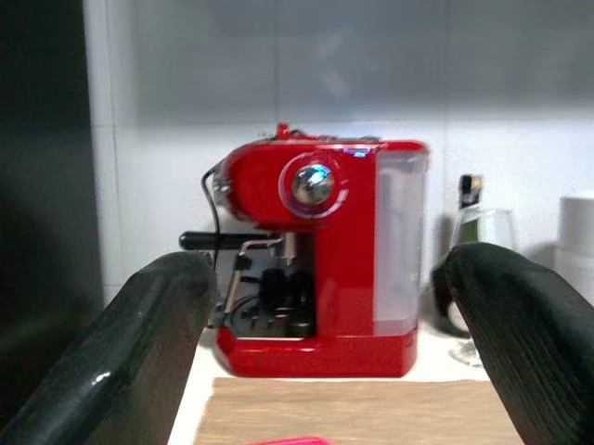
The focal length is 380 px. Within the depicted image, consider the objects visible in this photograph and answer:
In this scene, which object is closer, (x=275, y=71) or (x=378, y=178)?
(x=378, y=178)

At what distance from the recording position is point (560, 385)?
60mm

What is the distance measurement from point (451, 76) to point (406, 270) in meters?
0.371

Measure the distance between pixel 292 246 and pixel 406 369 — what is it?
21.0cm

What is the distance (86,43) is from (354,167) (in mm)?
515

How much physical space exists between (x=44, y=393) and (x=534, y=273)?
0.086m

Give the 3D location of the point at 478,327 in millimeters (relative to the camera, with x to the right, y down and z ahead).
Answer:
(40, 23, 86)

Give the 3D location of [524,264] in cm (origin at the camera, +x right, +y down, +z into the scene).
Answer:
(4.6, 0.8, 7.8)

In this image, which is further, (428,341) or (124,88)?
(124,88)

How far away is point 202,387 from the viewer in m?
0.434

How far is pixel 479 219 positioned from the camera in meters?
0.551

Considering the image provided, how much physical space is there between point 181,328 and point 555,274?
0.075 meters

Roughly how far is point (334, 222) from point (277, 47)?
0.363 metres

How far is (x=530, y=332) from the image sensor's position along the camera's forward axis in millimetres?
67

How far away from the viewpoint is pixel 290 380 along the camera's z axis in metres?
0.443

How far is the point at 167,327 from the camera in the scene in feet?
0.229

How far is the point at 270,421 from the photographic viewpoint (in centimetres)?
36.7

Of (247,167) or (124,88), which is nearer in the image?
(247,167)

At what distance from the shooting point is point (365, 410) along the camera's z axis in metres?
0.387

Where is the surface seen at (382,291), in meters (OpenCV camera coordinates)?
(0.095, 0.079, 0.448)

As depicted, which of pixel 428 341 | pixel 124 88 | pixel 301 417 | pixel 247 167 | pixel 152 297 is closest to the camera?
pixel 152 297

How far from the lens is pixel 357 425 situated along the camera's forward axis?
36.3 cm

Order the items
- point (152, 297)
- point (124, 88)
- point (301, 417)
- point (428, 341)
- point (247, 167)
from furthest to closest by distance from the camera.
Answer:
point (124, 88) > point (428, 341) > point (247, 167) > point (301, 417) > point (152, 297)
